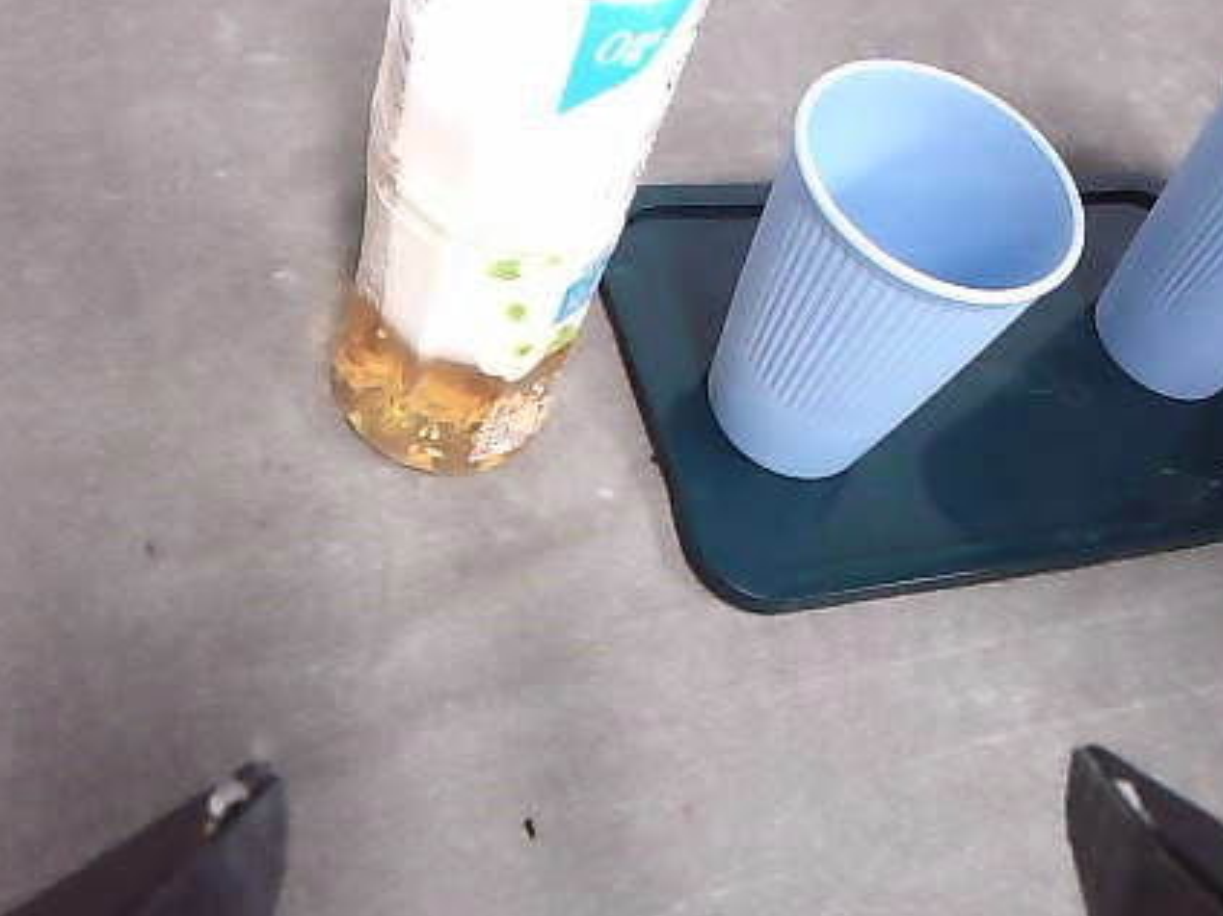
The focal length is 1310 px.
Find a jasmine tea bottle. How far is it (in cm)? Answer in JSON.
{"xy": [518, 105], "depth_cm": 25.8}
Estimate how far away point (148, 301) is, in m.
0.38
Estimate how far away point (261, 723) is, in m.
0.33
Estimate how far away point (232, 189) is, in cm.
40.8
